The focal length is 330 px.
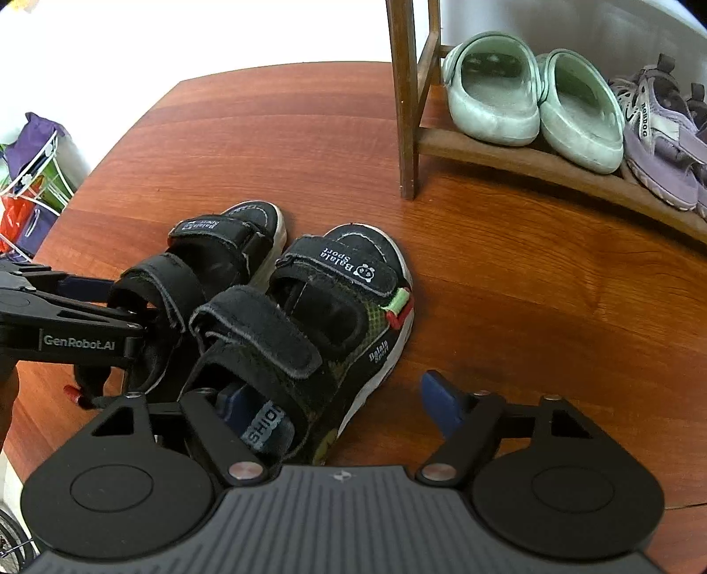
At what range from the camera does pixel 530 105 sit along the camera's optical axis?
0.184 metres

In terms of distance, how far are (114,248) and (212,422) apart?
0.328 metres

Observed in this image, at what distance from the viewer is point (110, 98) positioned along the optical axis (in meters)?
0.584

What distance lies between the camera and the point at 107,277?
11.00 inches

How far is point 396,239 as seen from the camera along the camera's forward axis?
246 millimetres

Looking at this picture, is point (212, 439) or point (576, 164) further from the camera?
point (576, 164)

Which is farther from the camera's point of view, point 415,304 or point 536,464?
point 415,304

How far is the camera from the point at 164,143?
38.4cm

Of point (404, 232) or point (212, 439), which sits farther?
point (404, 232)

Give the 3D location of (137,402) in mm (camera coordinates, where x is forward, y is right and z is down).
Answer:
(76, -58, 30)

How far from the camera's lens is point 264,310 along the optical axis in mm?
130

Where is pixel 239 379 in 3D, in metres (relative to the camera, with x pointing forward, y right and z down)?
(0.118, -0.040, 0.032)

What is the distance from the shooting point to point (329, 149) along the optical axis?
30.8 centimetres

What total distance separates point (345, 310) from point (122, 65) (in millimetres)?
806

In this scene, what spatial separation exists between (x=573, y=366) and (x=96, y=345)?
0.281 metres

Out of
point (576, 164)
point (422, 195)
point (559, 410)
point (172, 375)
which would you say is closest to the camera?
point (559, 410)

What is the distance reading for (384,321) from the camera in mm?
168

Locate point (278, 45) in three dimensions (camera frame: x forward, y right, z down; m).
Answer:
(0.411, -0.108, -0.403)

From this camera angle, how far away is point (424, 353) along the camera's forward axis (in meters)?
0.203

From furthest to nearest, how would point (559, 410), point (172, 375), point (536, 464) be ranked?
point (172, 375) → point (559, 410) → point (536, 464)

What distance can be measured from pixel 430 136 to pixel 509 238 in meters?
0.099

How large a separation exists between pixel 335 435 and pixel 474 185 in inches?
9.08

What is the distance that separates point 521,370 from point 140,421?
0.669 ft
